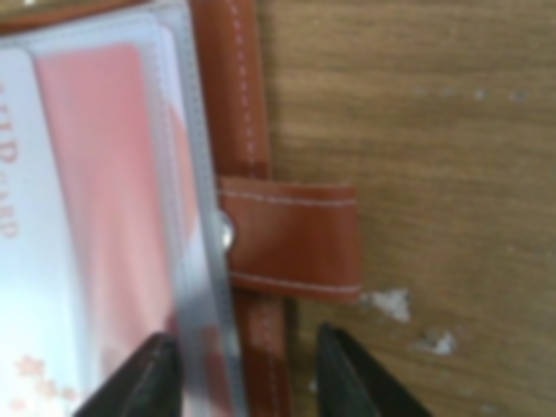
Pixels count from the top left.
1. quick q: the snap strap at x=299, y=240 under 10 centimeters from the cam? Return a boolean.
True
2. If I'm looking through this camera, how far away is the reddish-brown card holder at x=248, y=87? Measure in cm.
Approximately 8.7 centimeters.
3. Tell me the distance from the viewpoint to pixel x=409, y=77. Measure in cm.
Approximately 8.8 centimeters.
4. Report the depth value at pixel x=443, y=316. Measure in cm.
Approximately 9.3 centimeters.
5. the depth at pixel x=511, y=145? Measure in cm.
Approximately 8.7 centimeters.
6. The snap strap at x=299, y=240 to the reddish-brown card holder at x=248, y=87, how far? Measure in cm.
Approximately 3.0 centimeters.
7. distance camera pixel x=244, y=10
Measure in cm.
Approximately 8.6 centimeters.
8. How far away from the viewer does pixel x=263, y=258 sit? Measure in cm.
Approximately 8.7 centimeters.
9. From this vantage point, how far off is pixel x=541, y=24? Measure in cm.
Approximately 8.3 centimeters.
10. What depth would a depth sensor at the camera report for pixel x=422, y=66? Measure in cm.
Approximately 8.7 centimeters.
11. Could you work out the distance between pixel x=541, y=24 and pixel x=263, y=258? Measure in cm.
Approximately 6.4 centimeters.
